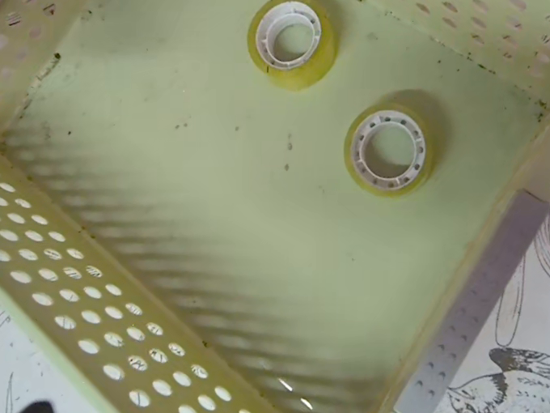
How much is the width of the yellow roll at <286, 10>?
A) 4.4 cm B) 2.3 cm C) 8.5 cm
A) 4.4 cm
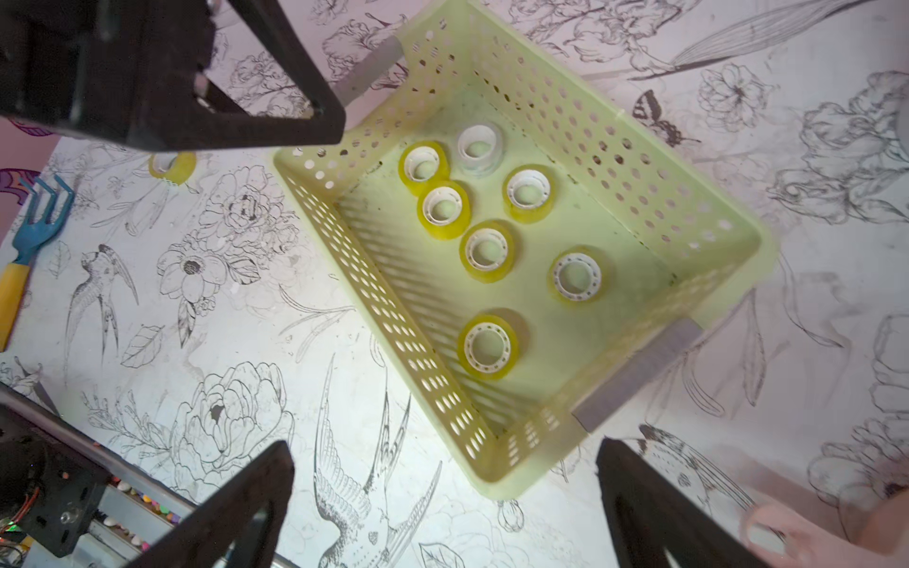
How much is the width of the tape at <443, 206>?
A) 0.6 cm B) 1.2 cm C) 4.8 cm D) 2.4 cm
C) 4.8 cm
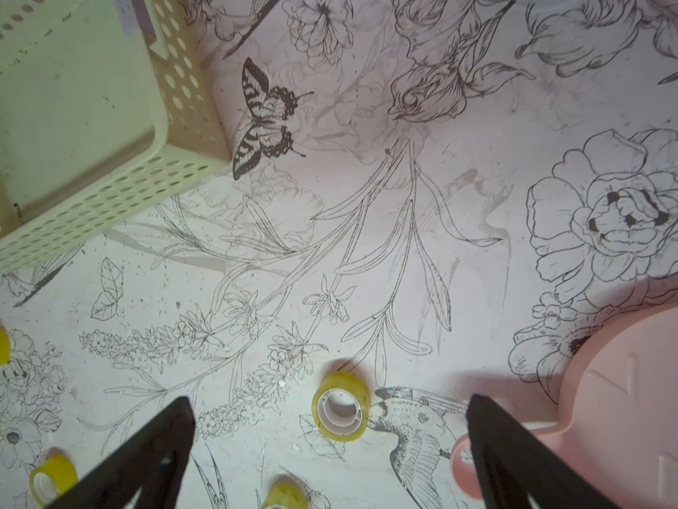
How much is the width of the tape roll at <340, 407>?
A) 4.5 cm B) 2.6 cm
A) 4.5 cm
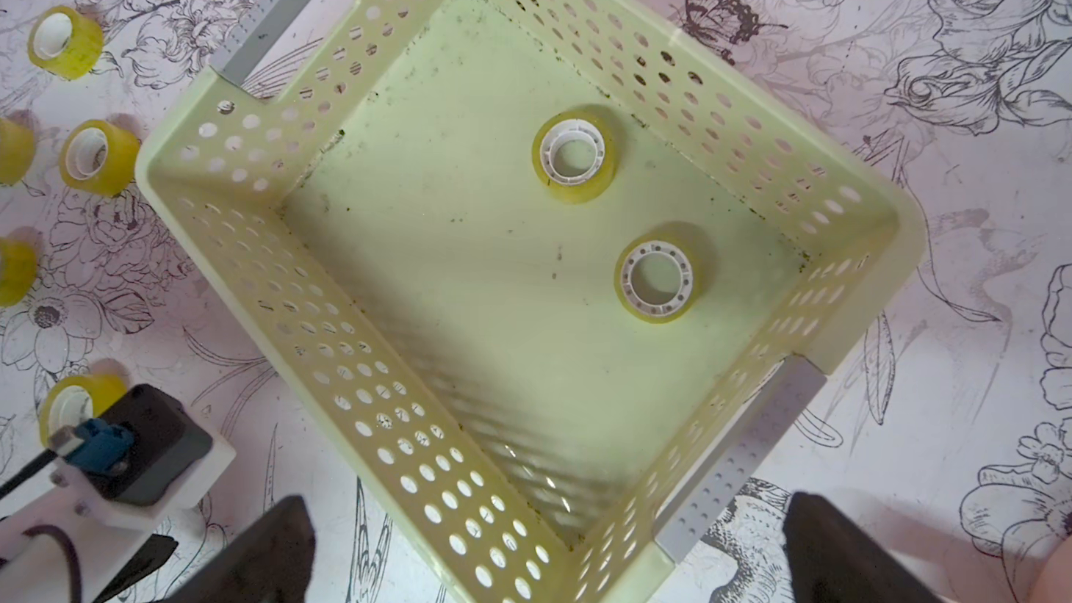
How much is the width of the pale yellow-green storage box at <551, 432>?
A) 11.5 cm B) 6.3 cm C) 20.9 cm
C) 20.9 cm
